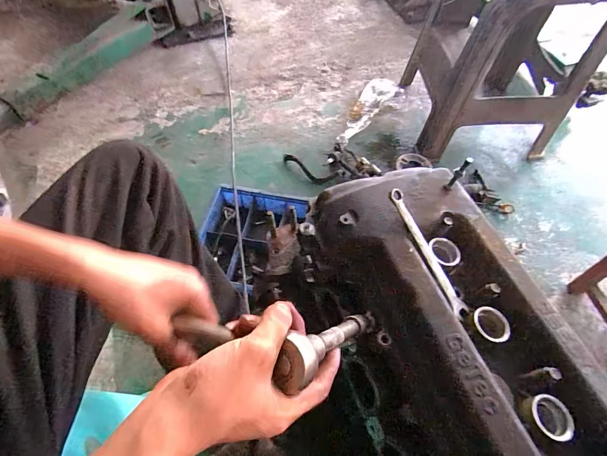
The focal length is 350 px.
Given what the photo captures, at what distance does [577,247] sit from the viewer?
1.105m

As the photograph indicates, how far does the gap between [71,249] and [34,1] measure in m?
2.346

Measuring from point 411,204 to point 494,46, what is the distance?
3.013ft

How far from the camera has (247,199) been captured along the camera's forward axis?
44.49 inches

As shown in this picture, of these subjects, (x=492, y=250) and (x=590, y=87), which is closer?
(x=492, y=250)

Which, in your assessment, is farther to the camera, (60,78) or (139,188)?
(60,78)

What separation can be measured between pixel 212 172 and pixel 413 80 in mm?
953

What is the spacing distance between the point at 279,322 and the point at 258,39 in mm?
1797

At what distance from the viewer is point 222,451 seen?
31.08 inches

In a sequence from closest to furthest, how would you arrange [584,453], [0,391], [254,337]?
[254,337] < [584,453] < [0,391]

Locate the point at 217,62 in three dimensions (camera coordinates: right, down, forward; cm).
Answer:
(-39.9, -77.2, 163.0)

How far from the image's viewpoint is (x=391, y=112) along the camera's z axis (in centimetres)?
145.4

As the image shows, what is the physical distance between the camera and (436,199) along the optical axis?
0.422m

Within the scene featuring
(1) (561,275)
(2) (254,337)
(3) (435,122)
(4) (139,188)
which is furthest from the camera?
(3) (435,122)

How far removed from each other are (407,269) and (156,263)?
25.1cm

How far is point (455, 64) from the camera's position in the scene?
46.48 inches

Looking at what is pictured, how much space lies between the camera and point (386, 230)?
0.398 m

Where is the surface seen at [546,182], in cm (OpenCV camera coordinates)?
(86.2, -16.0, 123.9)

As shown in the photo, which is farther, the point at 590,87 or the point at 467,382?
the point at 590,87

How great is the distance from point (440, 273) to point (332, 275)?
12.5 cm

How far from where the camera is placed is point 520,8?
0.941m

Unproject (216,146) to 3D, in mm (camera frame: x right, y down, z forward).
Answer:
(-328, -308, 1325)

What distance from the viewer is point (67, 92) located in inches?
56.83
